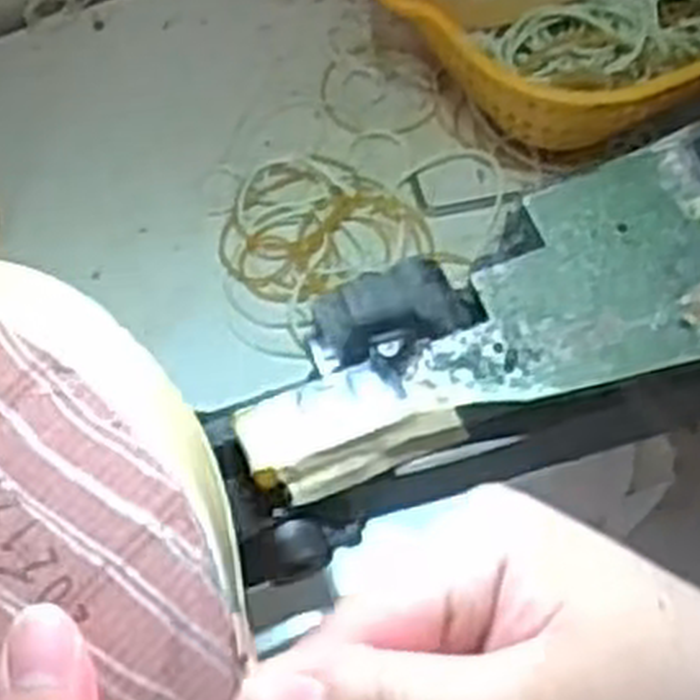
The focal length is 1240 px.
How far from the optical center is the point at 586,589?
0.842 feet

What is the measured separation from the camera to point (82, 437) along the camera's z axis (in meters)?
0.263

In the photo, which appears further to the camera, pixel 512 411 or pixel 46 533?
pixel 512 411

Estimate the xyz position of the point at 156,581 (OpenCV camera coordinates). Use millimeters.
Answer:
(-40, 48, 255)

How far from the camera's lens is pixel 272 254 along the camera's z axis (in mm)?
563

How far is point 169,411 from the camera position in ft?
0.873

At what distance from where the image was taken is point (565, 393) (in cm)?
34.3

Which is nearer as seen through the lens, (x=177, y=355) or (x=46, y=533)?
(x=46, y=533)

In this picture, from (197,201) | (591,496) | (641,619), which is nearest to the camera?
(641,619)

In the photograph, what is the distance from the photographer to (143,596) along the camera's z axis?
254 mm

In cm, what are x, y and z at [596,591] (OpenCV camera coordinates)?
(5.1, 5.0, 25.7)

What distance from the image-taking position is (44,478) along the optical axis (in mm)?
263

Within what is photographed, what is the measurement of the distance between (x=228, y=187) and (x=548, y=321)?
26.4 centimetres

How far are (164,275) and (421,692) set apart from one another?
342mm

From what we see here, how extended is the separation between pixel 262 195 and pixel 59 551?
33.6 centimetres

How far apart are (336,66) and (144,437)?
381 millimetres

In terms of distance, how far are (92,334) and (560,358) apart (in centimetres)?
13.4

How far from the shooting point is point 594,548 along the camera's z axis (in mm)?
268

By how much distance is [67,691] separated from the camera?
0.245 metres

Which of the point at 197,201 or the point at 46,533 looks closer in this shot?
the point at 46,533

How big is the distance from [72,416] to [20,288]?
1.44 inches

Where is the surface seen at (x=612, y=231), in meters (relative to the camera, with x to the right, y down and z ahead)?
(0.076, -0.034, 0.362)

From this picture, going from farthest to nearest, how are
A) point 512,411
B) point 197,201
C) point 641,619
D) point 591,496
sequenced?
point 197,201
point 591,496
point 512,411
point 641,619
